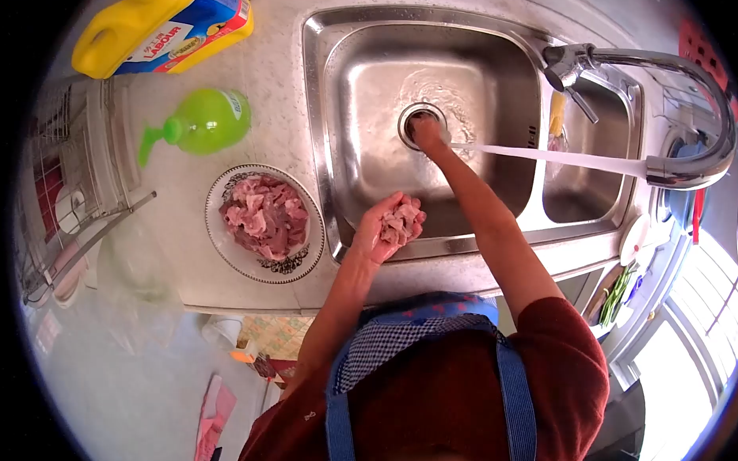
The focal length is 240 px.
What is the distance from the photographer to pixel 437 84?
442 mm

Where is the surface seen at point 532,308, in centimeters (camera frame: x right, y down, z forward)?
(17.0, 8.3, 20.4)

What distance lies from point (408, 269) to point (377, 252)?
0.084 meters

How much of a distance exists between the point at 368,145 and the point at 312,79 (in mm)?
247

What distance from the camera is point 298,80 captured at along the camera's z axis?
262 mm

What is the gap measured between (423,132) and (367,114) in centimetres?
13.0

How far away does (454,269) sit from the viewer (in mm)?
409

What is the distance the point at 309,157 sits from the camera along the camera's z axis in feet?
1.033

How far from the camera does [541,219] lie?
15.89 inches

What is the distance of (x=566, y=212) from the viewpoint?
1.920ft

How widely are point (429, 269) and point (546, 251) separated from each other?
25.9 cm

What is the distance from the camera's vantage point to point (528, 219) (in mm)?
405

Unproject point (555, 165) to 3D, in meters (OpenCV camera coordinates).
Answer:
(0.472, -0.168, 0.468)

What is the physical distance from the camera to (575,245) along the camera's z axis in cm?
39.6

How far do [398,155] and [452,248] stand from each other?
0.237m

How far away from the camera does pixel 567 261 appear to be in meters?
0.410

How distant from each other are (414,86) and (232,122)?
0.379m

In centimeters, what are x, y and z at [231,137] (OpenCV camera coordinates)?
(-17.9, -11.8, 26.1)
